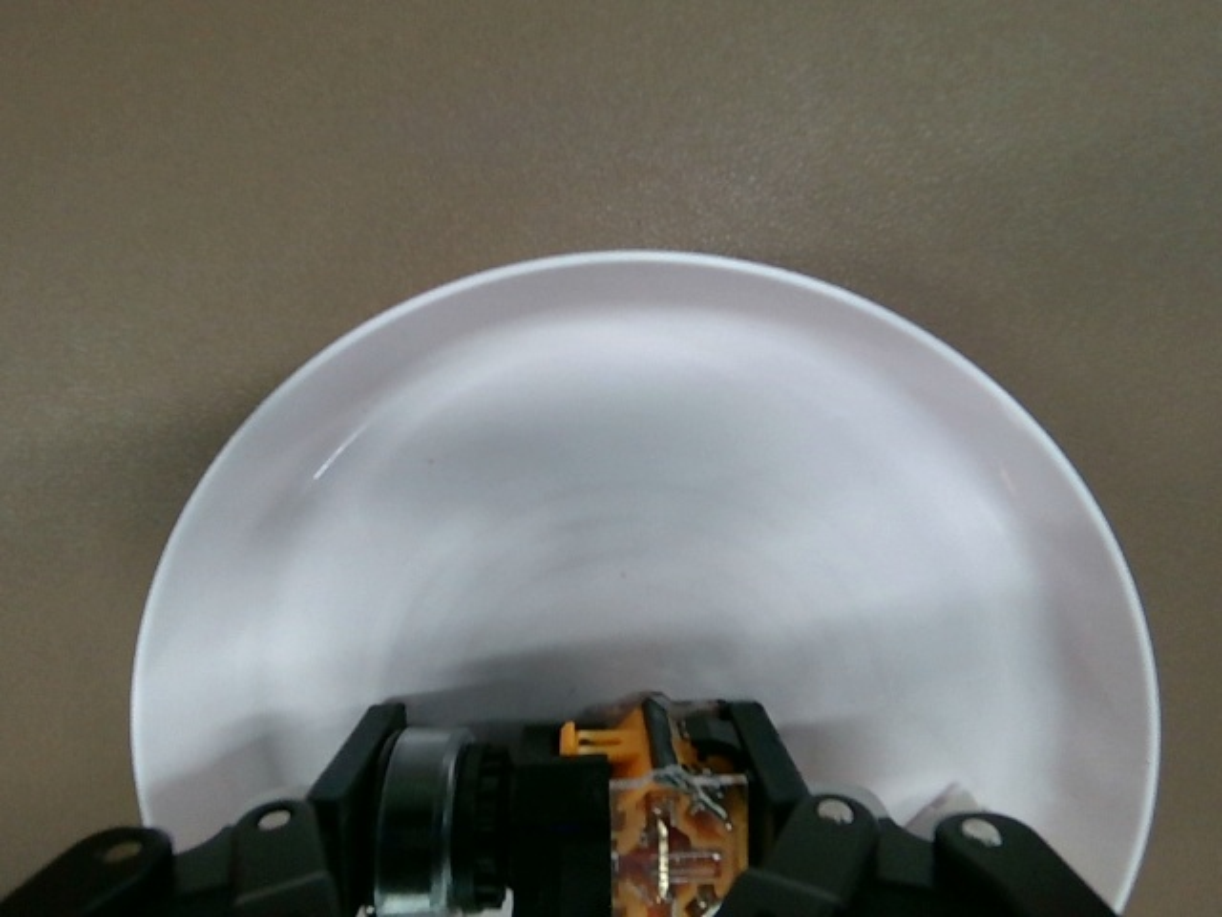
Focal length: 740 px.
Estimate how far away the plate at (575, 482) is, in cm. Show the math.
Real size ≈ 16.9 cm
Edges: (173, 531), (1135, 594)
Size in pixels = √((1135 - 173)² + (594 - 531)²) = 964 px
Distance = focal length × real size / size in pixels = 740 × 16.9 / 964 = 13.0 cm
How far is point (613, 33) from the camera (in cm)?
12.9
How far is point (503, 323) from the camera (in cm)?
13.1
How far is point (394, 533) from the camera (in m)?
0.143
